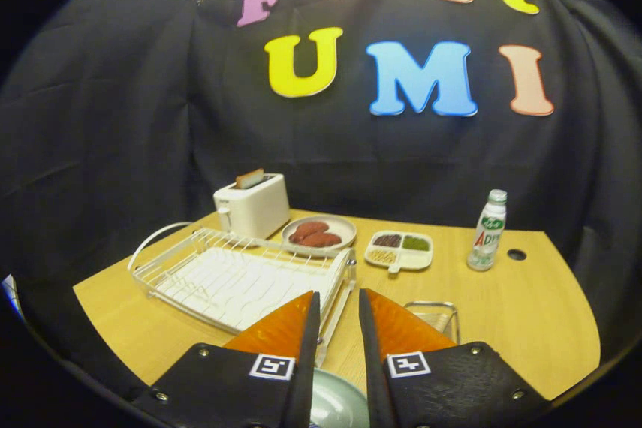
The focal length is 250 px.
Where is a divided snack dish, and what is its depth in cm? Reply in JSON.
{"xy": [399, 248], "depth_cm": 56.0}
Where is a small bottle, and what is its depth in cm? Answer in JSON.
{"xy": [486, 230], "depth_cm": 43.0}
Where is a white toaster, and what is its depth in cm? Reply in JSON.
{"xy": [252, 205], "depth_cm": 57.9}
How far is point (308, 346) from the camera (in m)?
0.082
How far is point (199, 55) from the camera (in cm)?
76.6
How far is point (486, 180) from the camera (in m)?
0.702
